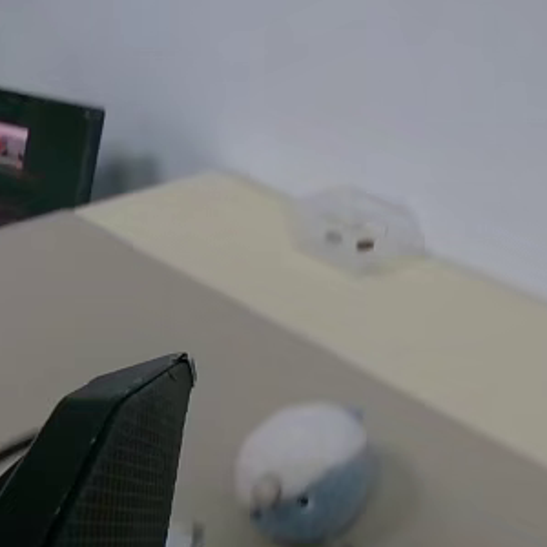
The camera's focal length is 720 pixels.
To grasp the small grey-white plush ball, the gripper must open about 7.4 cm.
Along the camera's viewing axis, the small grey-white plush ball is 36.7 cm out.
